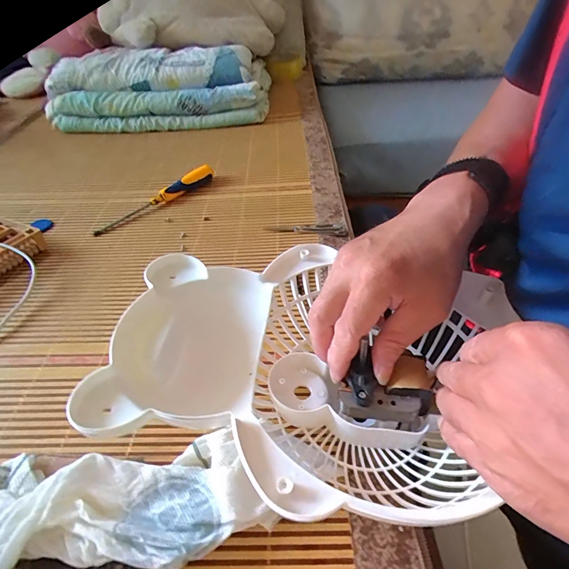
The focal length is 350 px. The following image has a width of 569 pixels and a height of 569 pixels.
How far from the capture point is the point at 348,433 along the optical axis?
29.8 cm

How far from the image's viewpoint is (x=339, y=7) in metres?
1.11

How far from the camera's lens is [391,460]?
0.28m

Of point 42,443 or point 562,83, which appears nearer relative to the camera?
point 562,83

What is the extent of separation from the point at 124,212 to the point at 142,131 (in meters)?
0.34

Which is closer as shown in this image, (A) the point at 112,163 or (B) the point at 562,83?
(B) the point at 562,83

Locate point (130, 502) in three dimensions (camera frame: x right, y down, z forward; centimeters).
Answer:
(-10.8, 15.4, 24.8)

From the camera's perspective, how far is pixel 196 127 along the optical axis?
796mm

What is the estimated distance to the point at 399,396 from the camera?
0.28 m

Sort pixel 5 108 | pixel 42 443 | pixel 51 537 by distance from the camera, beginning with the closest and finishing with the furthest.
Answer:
pixel 51 537 < pixel 42 443 < pixel 5 108

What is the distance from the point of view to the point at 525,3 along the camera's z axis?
1.08 meters

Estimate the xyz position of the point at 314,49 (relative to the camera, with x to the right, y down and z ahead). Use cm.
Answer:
(10.2, -79.3, 119.3)

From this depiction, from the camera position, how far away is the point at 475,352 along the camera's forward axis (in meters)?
0.21

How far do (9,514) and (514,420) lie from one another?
1.026 ft

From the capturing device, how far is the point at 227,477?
0.25 metres

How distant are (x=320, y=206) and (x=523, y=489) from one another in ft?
1.48

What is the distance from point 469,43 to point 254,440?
4.667 ft

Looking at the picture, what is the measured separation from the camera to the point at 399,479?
0.880 ft

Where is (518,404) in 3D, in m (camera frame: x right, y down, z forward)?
(0.106, 0.055, 0.160)

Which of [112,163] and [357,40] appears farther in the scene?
[357,40]

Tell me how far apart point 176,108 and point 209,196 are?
1.068 ft

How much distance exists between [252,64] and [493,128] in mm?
719

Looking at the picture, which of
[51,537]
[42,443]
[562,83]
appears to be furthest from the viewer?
[42,443]
